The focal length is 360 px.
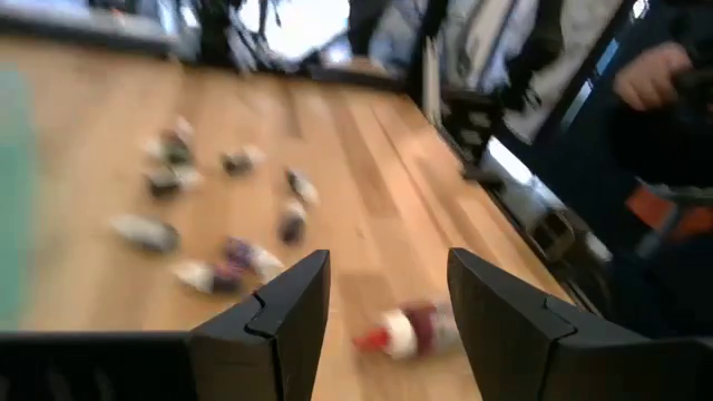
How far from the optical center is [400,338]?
24.3 cm

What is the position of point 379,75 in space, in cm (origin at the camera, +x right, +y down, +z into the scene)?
(4.0, -25.0, 70.0)

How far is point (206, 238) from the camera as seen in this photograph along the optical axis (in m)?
0.305

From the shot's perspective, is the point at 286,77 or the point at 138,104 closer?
the point at 138,104

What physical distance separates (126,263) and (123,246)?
0.018 metres

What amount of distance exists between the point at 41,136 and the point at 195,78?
0.241m

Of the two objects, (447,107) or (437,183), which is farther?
(447,107)

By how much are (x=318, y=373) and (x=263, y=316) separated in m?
0.195

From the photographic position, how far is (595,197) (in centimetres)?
205.4

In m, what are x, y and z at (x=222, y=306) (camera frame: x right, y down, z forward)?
(-0.098, 0.074, 0.259)

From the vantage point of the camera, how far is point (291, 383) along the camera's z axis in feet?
0.219

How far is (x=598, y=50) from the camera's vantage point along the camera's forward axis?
6.855 feet

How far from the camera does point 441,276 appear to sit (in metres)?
0.336

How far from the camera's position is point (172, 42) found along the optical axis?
22.63 inches

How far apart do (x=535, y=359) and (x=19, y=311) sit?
29.3 cm

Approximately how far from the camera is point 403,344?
0.243 metres

